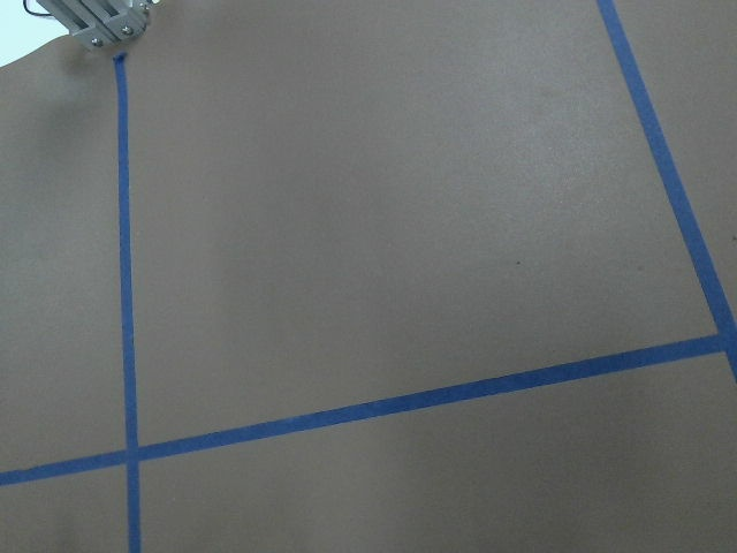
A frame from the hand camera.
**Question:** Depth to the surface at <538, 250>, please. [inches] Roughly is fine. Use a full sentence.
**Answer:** From where the picture was taken, the surface at <538, 250> is about 14 in away.

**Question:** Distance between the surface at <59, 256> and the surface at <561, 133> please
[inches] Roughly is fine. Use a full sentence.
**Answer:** The surface at <561, 133> lies at a distance from the surface at <59, 256> of about 16 in.

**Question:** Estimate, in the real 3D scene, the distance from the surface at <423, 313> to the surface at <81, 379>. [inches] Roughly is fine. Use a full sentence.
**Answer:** As the crow flies, the surface at <423, 313> to the surface at <81, 379> is 11 in.

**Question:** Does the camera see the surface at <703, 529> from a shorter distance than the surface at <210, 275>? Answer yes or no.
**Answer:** Yes

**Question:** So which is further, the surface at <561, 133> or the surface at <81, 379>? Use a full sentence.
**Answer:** Of the pair the surface at <561, 133> and the surface at <81, 379>, the one farther out is the surface at <81, 379>.

